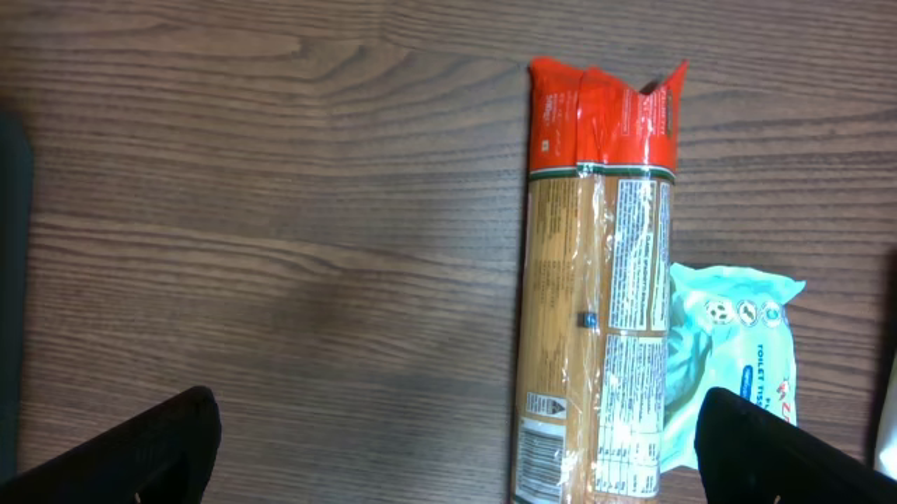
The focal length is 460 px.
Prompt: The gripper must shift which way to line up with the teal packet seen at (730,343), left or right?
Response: Right

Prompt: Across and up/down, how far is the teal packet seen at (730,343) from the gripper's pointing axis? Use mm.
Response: Right 150 millimeters, then down 78 millimeters

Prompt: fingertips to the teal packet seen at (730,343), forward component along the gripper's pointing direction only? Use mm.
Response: 126 millimeters

